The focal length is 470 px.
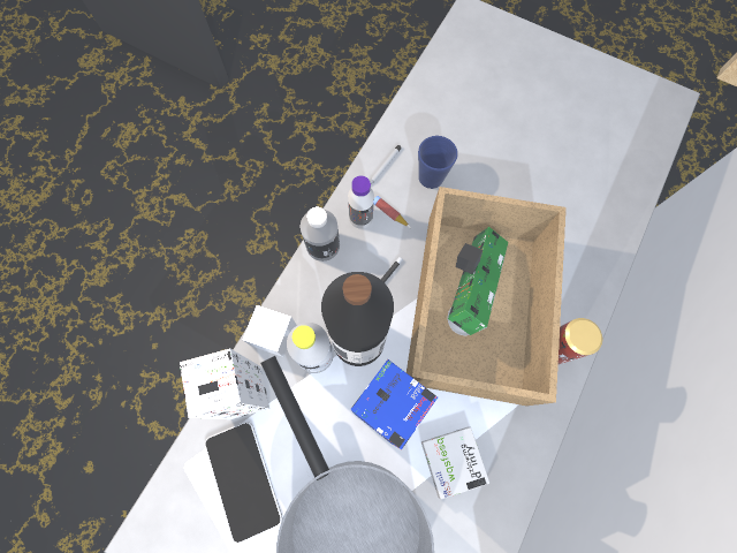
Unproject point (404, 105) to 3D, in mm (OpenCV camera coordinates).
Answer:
(72, -339, 929)

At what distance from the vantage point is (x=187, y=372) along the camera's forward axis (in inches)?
22.75

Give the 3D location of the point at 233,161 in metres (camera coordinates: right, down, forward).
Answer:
(-0.478, -0.404, 1.653)

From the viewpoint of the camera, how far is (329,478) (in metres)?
0.716

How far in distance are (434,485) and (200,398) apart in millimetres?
378

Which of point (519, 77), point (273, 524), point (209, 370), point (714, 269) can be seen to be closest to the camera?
point (209, 370)

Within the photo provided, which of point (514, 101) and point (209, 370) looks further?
point (514, 101)

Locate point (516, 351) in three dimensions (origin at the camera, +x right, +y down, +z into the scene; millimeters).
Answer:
(247, 126, 781)

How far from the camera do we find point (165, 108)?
1716mm

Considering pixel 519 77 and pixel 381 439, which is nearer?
pixel 381 439

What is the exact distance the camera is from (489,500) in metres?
0.714

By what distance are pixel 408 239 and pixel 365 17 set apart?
4.589 feet

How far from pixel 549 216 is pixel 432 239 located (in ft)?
0.654

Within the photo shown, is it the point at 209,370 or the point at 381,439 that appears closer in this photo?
the point at 209,370

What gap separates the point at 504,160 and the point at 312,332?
1.721 ft

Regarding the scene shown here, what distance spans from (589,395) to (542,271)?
1.679ft

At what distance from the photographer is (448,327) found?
2.596ft

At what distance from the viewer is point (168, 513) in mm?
703

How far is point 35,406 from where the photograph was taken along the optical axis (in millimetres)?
1394

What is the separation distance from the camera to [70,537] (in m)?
1.290

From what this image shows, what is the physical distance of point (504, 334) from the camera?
2.589 ft

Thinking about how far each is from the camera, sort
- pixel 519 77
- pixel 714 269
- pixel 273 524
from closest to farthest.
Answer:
pixel 273 524 → pixel 714 269 → pixel 519 77

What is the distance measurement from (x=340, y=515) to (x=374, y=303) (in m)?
0.377
